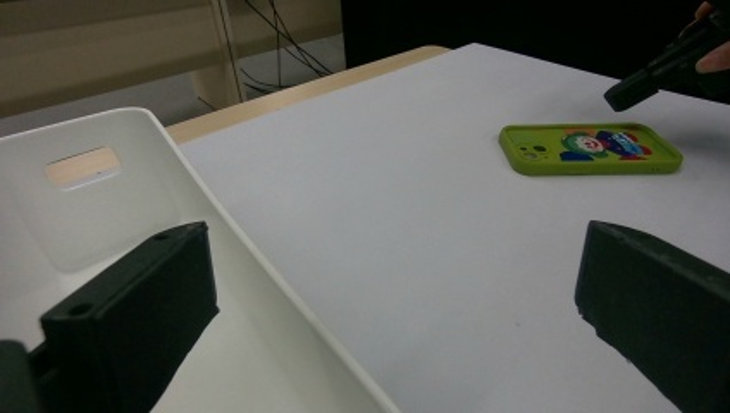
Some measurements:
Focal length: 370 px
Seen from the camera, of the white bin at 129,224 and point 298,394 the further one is the white bin at 129,224.
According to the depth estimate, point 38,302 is 9 inches from the camera.
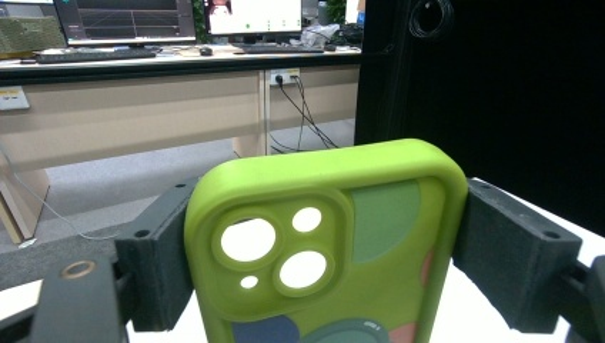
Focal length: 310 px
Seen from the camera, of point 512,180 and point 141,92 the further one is point 141,92.
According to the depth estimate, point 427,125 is 56 inches from the camera.
